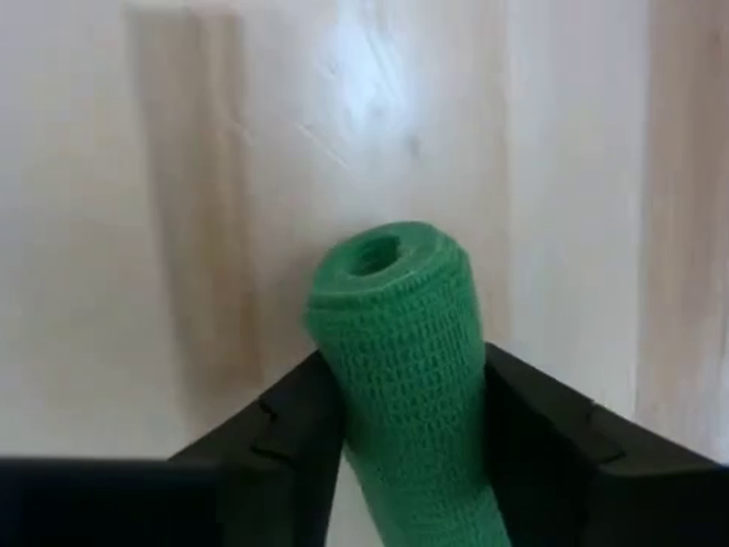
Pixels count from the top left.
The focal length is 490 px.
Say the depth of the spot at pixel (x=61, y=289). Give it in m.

0.104 meters

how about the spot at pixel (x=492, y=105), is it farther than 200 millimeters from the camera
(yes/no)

no

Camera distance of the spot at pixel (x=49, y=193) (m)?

0.100 meters

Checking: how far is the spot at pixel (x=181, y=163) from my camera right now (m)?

0.107 meters

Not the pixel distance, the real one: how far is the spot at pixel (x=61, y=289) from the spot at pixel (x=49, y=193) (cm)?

2.0 centimeters

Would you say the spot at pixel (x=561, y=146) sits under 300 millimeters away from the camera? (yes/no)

yes

